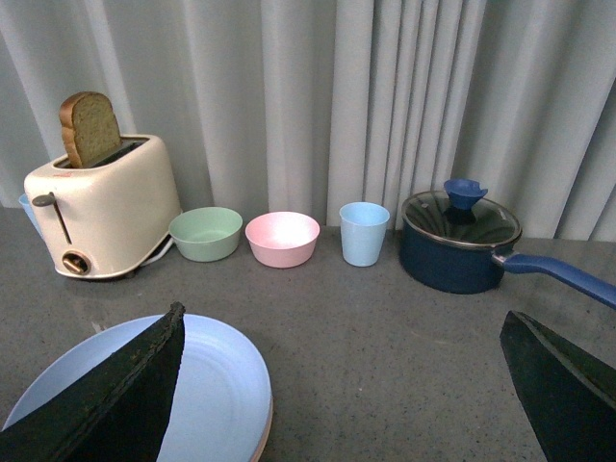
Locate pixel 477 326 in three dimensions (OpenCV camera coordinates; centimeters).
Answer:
(21.4, 11.5, 48.2)

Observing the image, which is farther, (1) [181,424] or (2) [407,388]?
(2) [407,388]

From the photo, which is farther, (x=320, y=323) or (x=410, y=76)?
(x=410, y=76)

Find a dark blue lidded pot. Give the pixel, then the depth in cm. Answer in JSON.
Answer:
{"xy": [459, 241], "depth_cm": 50.0}

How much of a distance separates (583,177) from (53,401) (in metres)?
0.763

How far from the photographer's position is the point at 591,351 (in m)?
0.450

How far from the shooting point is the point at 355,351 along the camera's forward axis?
442mm

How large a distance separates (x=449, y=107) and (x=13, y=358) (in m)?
0.661

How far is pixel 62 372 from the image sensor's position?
0.367 metres

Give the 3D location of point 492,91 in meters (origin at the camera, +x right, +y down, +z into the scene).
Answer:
(0.284, -0.222, 0.587)

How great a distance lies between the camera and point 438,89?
0.558 metres

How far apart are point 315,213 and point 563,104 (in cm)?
43.1

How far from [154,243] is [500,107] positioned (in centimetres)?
57.7

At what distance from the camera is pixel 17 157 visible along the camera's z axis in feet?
2.356

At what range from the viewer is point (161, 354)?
8.4cm

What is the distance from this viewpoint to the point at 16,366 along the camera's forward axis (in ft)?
1.398

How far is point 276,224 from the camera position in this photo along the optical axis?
65.1cm
